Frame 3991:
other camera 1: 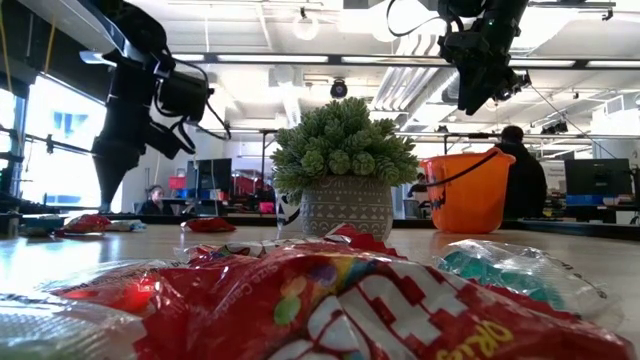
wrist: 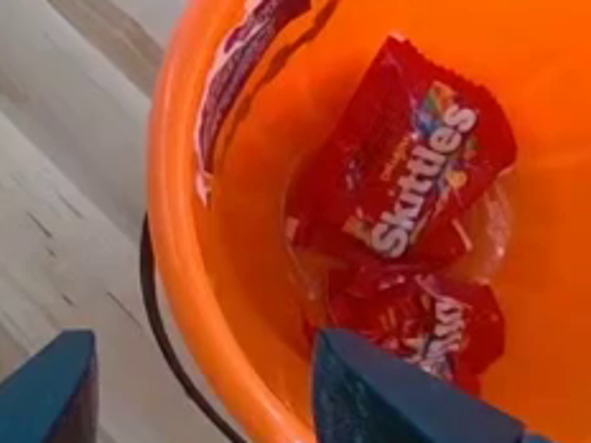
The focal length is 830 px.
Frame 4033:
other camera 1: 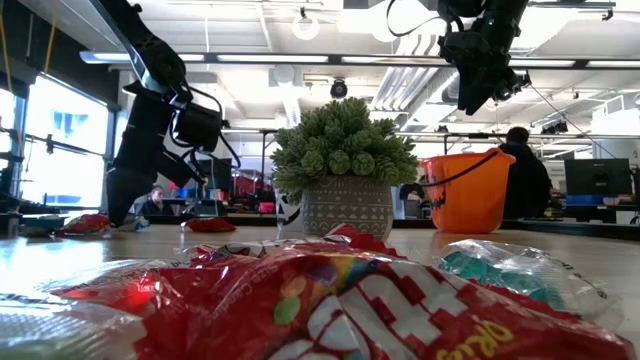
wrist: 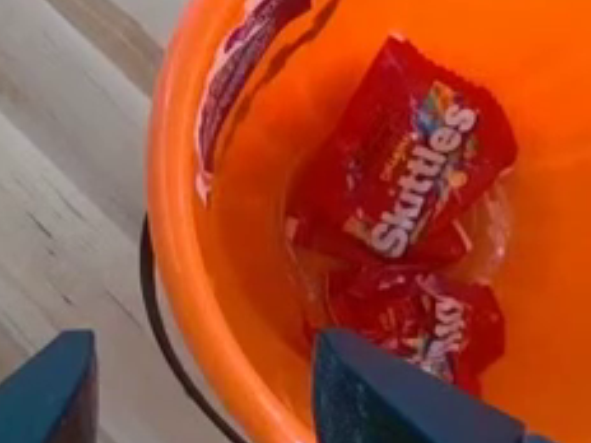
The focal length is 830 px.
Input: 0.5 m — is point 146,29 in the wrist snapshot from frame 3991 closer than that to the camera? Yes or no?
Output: Yes
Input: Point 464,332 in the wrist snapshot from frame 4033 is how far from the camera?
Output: 0.291 m
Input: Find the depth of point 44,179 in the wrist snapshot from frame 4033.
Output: 0.306 m
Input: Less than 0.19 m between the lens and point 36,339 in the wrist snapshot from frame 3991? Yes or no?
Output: No
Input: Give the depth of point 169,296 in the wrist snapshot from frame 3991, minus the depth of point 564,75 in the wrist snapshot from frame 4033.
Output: -0.098 m
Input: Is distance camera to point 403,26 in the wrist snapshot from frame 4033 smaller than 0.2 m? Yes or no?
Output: No
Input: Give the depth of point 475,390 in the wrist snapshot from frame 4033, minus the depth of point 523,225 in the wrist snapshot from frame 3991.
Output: -0.043 m
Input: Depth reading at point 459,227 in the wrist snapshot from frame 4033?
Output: 0.312 m
